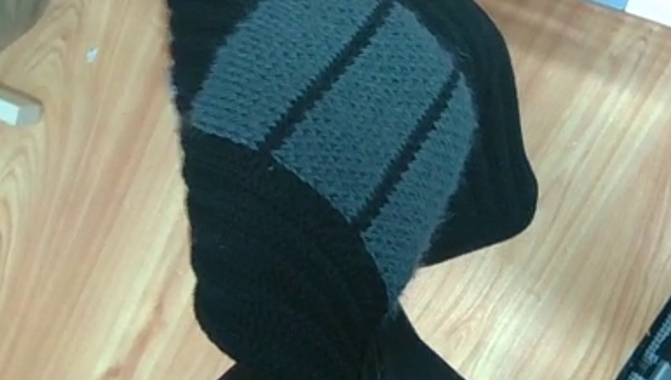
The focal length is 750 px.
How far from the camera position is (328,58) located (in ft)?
0.34

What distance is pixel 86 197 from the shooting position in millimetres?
471

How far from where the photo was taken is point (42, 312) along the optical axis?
490mm

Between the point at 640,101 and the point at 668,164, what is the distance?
3.6 cm

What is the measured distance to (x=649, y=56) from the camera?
0.38 m

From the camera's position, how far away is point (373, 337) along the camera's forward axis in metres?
0.10

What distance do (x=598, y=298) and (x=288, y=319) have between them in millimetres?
345

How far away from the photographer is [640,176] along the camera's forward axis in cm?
38.9

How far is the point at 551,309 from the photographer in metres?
0.41

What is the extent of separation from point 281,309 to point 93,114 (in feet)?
1.31

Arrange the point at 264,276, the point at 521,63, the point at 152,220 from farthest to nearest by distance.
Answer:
the point at 152,220 > the point at 521,63 > the point at 264,276

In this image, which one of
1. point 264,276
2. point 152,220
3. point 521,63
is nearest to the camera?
point 264,276

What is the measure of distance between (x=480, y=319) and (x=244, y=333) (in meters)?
0.34

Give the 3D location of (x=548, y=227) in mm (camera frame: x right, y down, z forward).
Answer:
(115, 20, 404)

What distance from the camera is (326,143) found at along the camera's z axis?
0.335 ft

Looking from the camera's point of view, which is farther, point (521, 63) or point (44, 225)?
point (44, 225)

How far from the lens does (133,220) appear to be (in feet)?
1.53

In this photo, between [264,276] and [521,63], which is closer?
[264,276]

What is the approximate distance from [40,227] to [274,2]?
42.1 centimetres

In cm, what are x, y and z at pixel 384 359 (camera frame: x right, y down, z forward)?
(0.6, 2.2, 9.6)

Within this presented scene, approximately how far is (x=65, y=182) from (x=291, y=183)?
408 mm

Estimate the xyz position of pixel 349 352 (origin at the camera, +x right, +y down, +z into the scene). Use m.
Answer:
(0.002, 0.020, 0.095)

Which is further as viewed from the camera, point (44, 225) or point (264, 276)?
point (44, 225)
